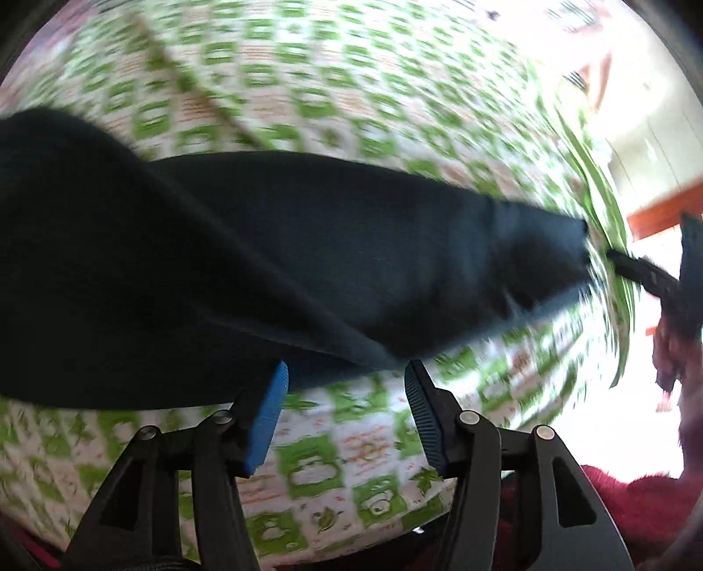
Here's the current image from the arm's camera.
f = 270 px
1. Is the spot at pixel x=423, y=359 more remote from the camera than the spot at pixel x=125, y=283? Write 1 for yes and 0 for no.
1
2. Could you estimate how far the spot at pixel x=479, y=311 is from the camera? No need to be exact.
20 cm
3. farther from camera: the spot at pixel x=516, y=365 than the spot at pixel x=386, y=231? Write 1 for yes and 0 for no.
1
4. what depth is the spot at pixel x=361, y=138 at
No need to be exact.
20 cm
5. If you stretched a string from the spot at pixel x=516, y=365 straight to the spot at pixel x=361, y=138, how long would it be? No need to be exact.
25 cm
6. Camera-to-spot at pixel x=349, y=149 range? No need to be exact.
20 cm
